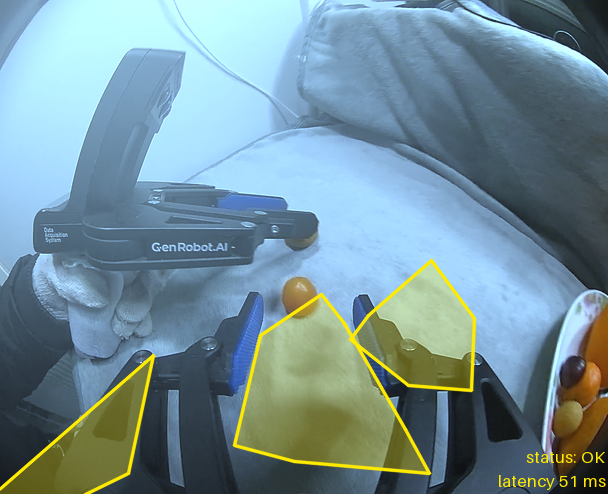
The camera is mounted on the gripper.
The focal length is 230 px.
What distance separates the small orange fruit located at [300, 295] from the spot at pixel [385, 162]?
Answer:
19.5 centimetres
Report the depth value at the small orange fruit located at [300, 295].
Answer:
14.0 centimetres
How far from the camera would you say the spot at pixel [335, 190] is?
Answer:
23.0 centimetres
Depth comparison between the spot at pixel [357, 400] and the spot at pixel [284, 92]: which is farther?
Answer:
the spot at pixel [284, 92]
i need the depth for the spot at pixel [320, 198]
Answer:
22.4 centimetres
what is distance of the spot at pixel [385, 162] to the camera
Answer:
25.3 centimetres
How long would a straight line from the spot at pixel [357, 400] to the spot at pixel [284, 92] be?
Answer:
39.0 centimetres
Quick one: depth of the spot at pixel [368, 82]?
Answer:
24.1 centimetres
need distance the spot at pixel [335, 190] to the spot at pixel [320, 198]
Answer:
1.9 centimetres
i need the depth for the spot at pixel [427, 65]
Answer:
16.3 centimetres
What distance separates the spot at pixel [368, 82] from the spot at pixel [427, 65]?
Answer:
9.3 centimetres
